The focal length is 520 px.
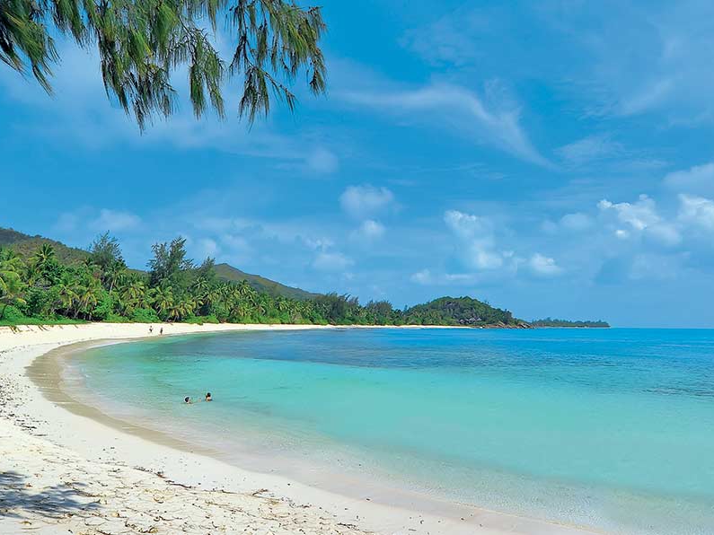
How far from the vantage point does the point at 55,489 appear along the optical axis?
4778 millimetres

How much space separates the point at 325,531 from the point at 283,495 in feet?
4.11

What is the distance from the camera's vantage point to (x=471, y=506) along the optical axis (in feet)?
20.7

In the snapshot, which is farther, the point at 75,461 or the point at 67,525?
the point at 75,461

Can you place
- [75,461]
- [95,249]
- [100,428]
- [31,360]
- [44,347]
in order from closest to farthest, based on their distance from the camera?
[75,461] < [100,428] < [31,360] < [44,347] < [95,249]

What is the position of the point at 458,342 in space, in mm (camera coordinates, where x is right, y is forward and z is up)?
(12027, 64665, -9082)

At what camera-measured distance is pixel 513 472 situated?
8.23 meters

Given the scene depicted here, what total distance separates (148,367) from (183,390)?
23.3ft

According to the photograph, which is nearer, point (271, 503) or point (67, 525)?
point (67, 525)

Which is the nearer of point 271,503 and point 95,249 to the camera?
point 271,503

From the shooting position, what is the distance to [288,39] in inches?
144

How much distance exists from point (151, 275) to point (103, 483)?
7274cm

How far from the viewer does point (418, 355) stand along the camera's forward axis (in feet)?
124

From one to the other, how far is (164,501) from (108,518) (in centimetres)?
87

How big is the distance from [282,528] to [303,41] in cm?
417

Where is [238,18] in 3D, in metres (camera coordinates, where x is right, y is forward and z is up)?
(-0.86, 3.69, 1.81)

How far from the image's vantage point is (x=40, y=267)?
41.8 metres

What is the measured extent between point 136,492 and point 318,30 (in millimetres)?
4783

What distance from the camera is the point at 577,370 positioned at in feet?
96.1

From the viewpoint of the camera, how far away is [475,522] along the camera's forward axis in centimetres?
568

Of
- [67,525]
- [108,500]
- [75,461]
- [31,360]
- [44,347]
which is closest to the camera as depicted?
[67,525]

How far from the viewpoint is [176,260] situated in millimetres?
73854

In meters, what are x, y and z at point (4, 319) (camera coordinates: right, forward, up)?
(-25.49, 35.02, -3.74)
